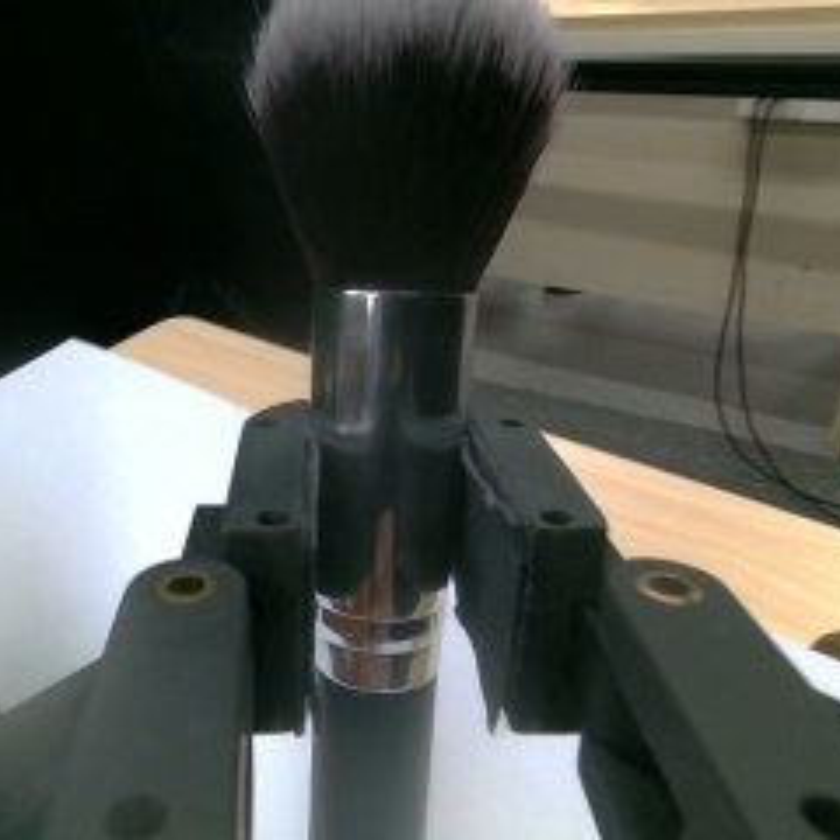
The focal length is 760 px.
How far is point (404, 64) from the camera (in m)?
0.066
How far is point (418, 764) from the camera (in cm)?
9.0
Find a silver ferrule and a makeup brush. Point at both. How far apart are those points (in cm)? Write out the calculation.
Silver ferrule: at (390, 341), depth: about 7.4 cm
Makeup brush: at (404, 89), depth: about 6.7 cm
Gap in the image plane: about 2.1 cm
Depth gap = 7.4 - 6.7 = 0.7 cm
Distance = sqrt(gap in the image plane^2 + depth gap^2) = sqrt(2.1^2 + 0.7^2) = 2.2 cm
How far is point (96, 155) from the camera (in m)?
1.365
